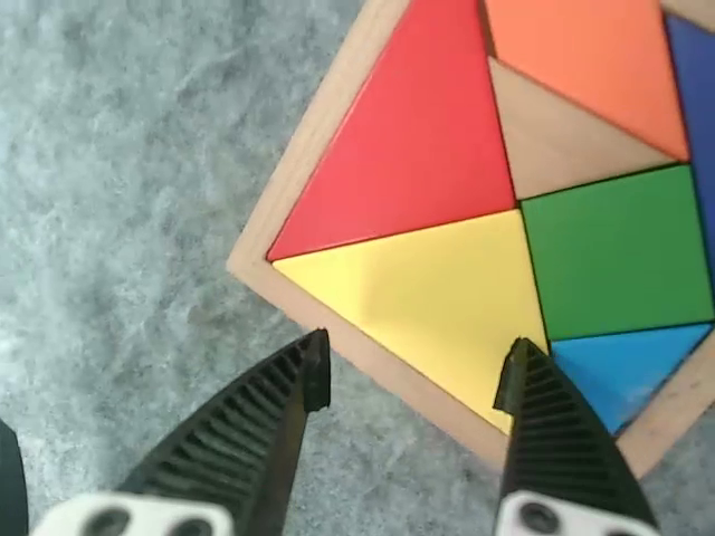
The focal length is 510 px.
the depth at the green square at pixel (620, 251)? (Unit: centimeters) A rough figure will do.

12 cm

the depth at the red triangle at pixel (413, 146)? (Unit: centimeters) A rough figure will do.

14 cm

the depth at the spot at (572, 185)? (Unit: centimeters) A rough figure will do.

13 cm

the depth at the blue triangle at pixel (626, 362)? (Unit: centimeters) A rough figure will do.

13 cm

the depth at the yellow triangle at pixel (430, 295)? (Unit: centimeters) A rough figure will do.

14 cm

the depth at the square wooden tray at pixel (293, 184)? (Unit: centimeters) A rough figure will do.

15 cm

